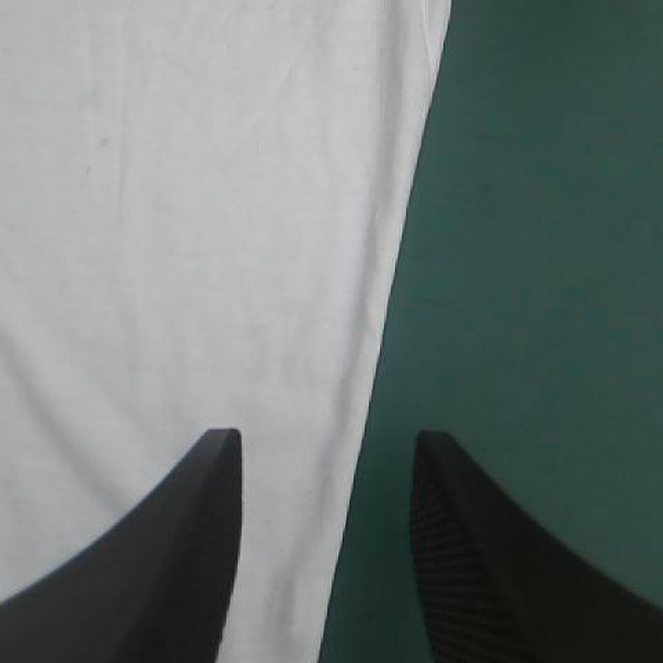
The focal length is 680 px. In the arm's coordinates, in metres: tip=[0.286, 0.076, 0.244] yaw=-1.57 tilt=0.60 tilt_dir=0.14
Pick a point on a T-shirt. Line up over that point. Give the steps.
T-shirt: pixel (127, 207)
Where the gripper would land: (355, 468)
Error right in the image ≈ -0.105 m
Error up in the image ≈ 0.113 m
Image right, in the arm's axes = (cos(yaw), sin(yaw)) = (cos(-1.57), sin(-1.57)) = (0.001, -1.000)
Image up, in the arm's axes = (-sin(yaw), cos(yaw)) = (1.000, 0.001)
Move = error right × image right + error up × image up = -0.105 × (0.001, -1.000) + 0.113 × (1.000, 0.001) = (0.113, 0.105) m
Target = tip + move = (0.286, 0.076) + (0.113, 0.105) = (0.399, 0.181) m
Length of the move = √(0.113² + 0.105²) = 0.154 m
Lined up to begin with (within 0.02 m)? 0.154 ≥ 0.02, so no
